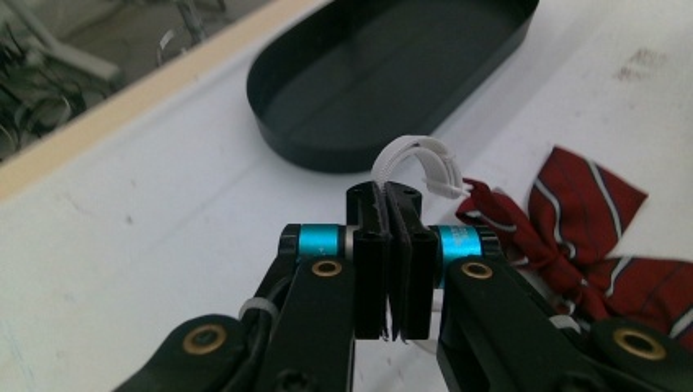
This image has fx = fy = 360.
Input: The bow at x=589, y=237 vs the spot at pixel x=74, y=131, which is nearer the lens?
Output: I'd say the bow at x=589, y=237.
